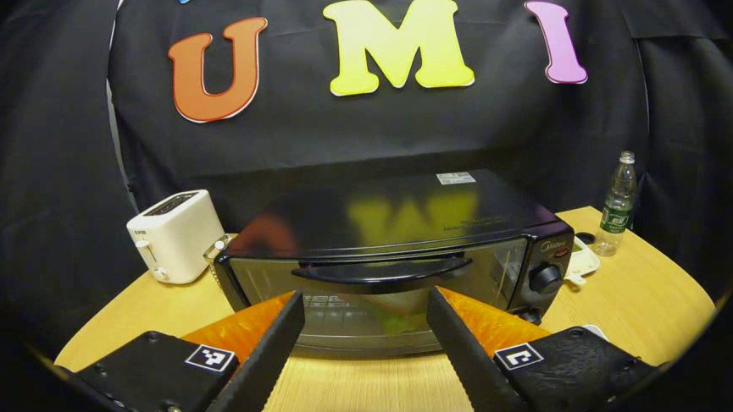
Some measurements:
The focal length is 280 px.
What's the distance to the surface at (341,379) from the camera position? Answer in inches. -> 9.5
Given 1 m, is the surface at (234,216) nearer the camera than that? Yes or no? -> yes
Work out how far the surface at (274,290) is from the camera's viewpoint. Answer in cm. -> 21.4
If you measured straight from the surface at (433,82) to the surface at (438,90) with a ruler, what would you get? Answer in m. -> 0.024
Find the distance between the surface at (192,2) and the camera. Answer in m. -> 0.412
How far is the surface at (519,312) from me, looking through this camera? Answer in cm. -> 21.4
